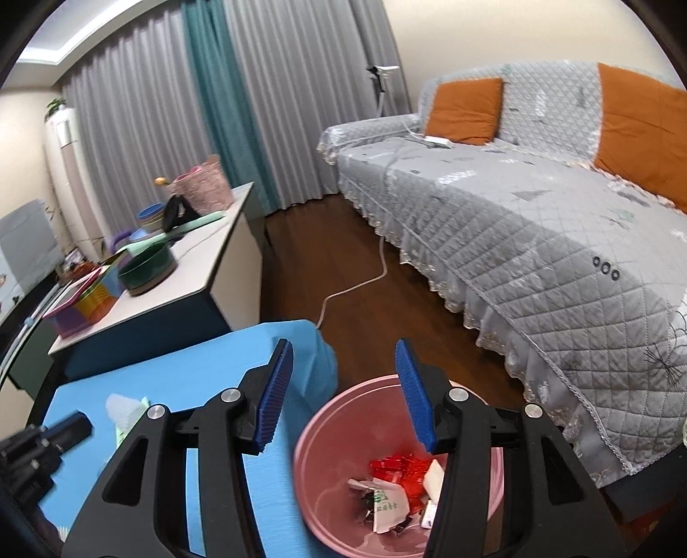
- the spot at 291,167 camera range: 201 centimeters
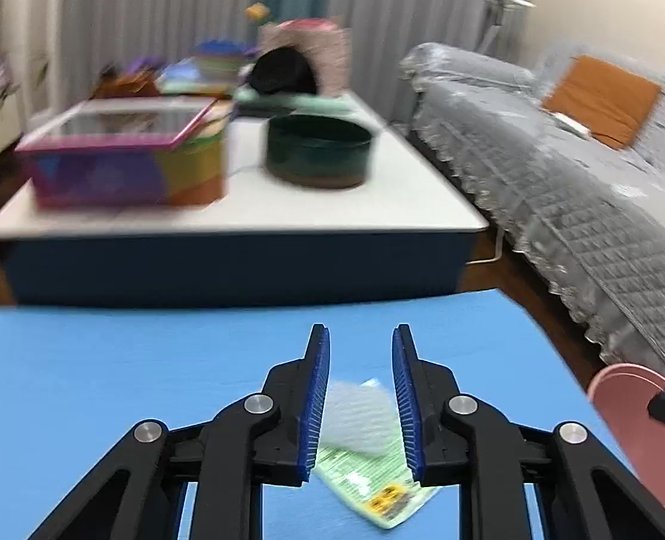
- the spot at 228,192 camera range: 39 centimeters
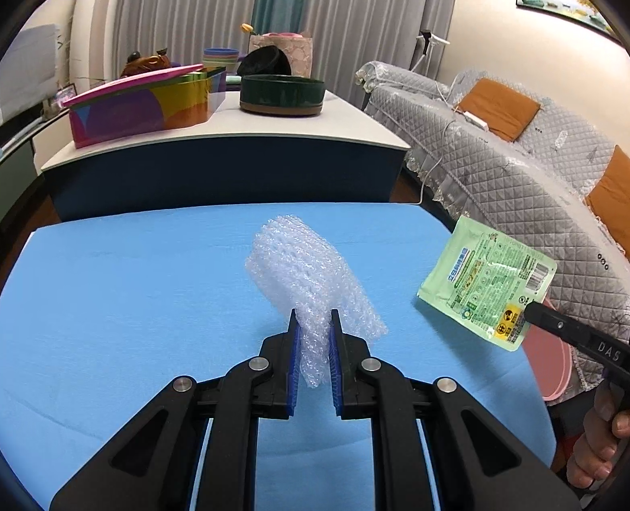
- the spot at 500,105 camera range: 94 centimeters
